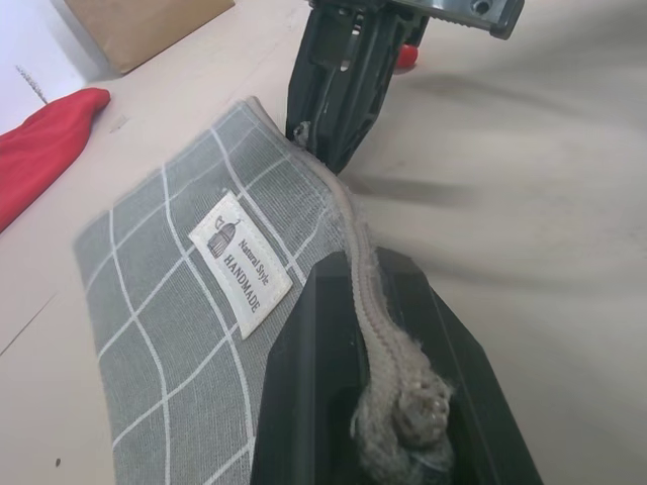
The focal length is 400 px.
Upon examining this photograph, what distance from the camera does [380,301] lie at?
6.8 centimetres

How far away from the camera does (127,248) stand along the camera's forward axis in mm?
181

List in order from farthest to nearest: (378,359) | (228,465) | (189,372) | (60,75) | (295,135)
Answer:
(60,75), (295,135), (189,372), (228,465), (378,359)

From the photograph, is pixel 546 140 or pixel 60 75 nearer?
pixel 546 140

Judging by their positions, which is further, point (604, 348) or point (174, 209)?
point (174, 209)

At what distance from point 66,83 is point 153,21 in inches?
6.94

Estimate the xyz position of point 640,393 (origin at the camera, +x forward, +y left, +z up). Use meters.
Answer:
(0.095, -0.077, -0.037)

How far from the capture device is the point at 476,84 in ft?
0.699

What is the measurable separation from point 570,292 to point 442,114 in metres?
0.119

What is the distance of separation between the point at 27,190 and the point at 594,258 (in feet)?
1.413

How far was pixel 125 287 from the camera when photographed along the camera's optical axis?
16.9cm

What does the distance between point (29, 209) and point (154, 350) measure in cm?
30.5

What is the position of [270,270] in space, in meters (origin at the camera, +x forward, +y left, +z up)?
(0.119, 0.016, -0.009)

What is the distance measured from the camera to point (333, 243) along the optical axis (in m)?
0.103

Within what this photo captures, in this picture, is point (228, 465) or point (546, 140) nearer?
point (228, 465)

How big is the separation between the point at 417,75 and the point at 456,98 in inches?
1.77

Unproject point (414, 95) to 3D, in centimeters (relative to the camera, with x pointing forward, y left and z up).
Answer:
(22.8, -5.3, 8.3)

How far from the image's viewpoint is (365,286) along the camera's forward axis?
0.233ft

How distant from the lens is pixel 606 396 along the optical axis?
0.317 feet

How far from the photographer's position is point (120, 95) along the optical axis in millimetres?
518

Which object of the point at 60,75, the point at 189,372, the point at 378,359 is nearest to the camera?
the point at 378,359

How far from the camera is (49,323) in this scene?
21.0 cm

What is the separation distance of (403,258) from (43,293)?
24.0 centimetres
